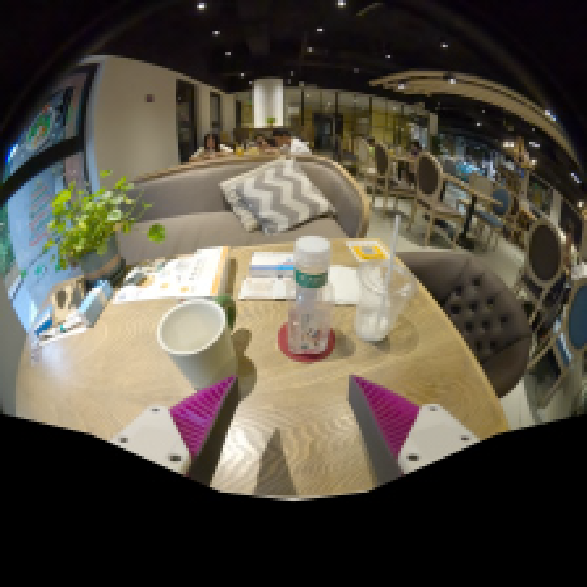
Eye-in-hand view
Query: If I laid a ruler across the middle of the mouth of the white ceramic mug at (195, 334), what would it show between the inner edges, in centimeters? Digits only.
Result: 7.8
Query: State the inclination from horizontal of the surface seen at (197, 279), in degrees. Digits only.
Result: 2
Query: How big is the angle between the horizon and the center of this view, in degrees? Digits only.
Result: 42
